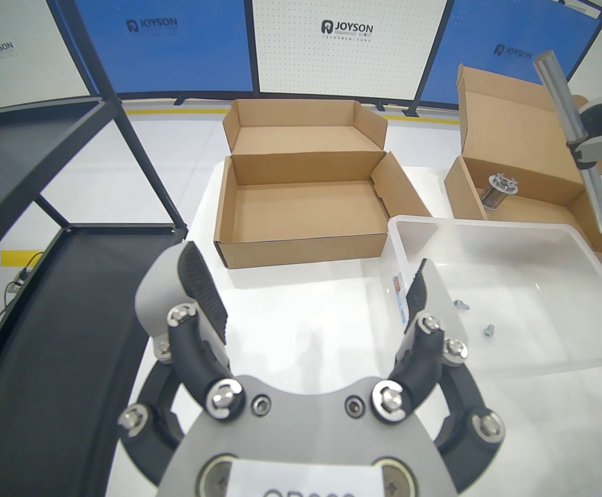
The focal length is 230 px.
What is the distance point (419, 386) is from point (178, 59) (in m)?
2.437

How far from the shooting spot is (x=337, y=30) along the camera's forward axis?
1.482 metres

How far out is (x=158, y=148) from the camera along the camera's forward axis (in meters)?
1.606

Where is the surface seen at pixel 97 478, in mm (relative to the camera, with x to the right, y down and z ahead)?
(-304, 348, 295)

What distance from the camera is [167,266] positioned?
9.0 centimetres

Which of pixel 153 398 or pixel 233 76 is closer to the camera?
pixel 153 398

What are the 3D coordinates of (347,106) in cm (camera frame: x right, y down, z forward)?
(12.8, -36.6, 56.3)

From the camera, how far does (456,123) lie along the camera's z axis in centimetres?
195.2

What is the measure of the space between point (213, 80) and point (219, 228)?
6.879ft

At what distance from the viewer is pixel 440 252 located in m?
0.351

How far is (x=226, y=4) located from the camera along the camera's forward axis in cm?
141.4

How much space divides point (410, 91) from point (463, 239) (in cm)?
207.7

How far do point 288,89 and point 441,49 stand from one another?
1224 mm

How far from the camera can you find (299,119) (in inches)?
22.64

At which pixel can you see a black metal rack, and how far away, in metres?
(93,263), 0.557 metres

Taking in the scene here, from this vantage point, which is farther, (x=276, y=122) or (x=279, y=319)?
(x=276, y=122)

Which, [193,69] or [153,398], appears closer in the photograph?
[153,398]

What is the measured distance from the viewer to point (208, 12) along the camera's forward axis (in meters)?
1.448
